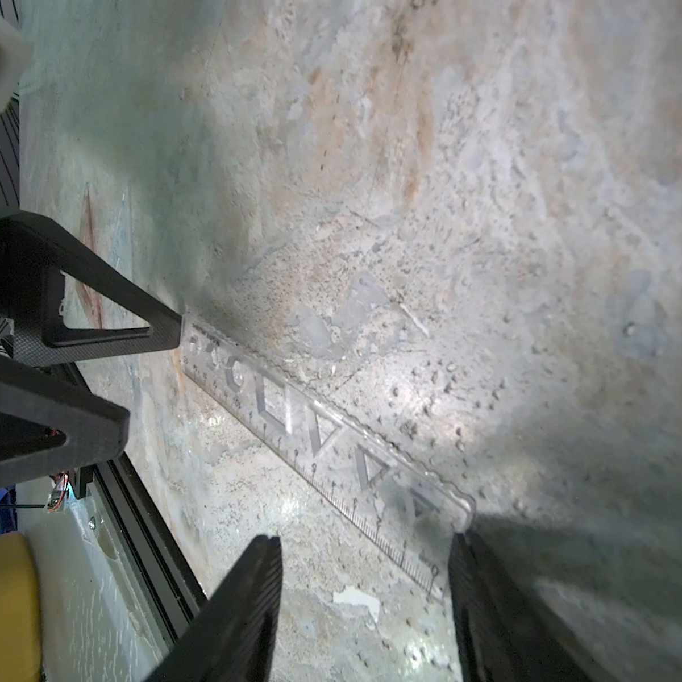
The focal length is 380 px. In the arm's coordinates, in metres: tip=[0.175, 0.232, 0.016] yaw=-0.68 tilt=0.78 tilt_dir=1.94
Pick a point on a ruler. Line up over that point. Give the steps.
Ruler: at (324, 450)
Spot straight below the gripper: (399, 524)
Gap right in the image ~ -0.030 m
Gap up in the image ~ 0.013 m
Image right, in the arm's axes = (cos(yaw), sin(yaw)) = (cos(-0.68), sin(-0.68)) = (0.778, -0.629)
Image up, in the arm's axes = (-sin(yaw), cos(yaw)) = (0.629, 0.778)
Move = gap right * image right + gap up * image up = -0.030 * (0.778, -0.629) + 0.013 * (0.629, 0.778) = (-0.015, 0.029) m
Target = tip + move = (0.175, 0.232) + (-0.015, 0.029) = (0.160, 0.261) m
Length of the move = sqrt((-0.015)**2 + 0.029**2) = 0.033 m
Lined up already (within 0.02 m)? 0.033 >= 0.02, so no
